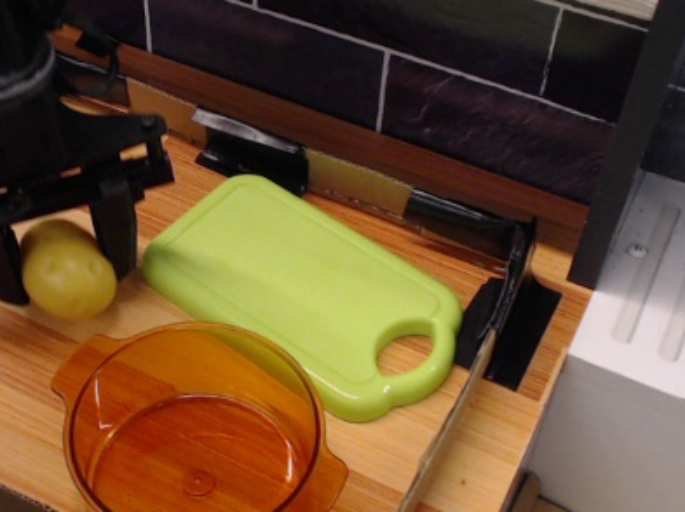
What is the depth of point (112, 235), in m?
0.412
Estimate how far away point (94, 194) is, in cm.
40.0
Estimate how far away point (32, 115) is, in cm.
36.7
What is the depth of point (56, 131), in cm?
37.4
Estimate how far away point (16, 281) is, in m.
0.418
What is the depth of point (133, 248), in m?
0.421
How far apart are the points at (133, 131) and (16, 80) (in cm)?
5.8
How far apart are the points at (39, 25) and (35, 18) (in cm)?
0.3
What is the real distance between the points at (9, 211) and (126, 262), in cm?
5.2
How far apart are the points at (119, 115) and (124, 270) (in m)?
0.066
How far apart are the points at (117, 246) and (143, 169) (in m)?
0.034
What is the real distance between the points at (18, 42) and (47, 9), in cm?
1.5
